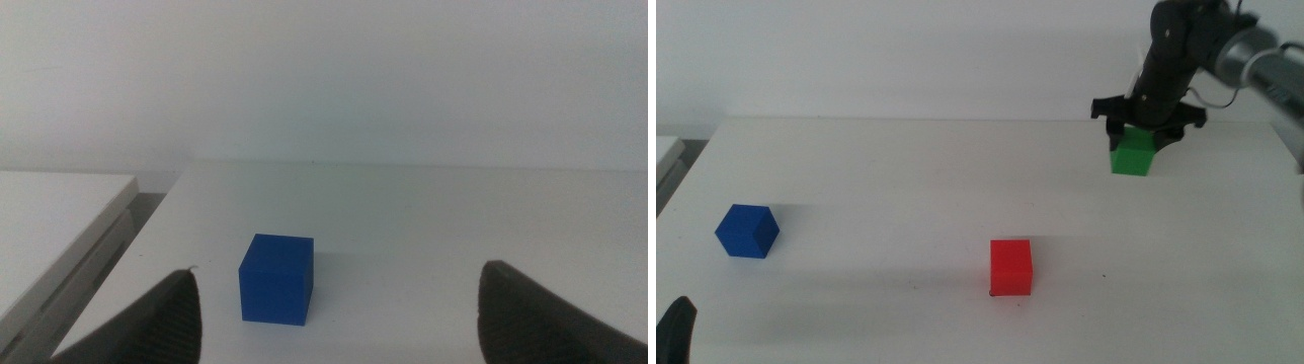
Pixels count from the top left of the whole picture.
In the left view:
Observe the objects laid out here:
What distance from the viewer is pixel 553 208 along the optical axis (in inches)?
21.23

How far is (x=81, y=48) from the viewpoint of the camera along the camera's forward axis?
1.932 ft

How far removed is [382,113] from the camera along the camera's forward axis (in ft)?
2.010

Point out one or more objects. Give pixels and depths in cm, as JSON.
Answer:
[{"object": "blue cube", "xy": [275, 280], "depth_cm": 34.3}, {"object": "white ledge", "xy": [50, 232], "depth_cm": 48.3}]

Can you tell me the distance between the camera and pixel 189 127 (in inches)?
24.93

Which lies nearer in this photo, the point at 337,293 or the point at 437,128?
the point at 337,293

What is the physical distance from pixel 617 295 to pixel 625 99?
0.306 metres

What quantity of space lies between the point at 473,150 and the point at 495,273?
1.811 feet

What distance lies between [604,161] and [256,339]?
535 mm

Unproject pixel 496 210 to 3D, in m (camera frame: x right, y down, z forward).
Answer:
(0.194, 0.031, 0.533)

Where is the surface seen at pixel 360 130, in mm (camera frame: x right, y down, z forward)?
(42, -75, 625)

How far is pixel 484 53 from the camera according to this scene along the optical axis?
1.875 ft

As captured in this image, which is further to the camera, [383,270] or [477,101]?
[477,101]

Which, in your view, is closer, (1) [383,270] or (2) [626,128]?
(1) [383,270]

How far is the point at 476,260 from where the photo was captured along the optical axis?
446mm

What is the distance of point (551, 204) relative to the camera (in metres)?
0.547

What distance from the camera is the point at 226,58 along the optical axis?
0.588m

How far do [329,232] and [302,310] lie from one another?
139mm
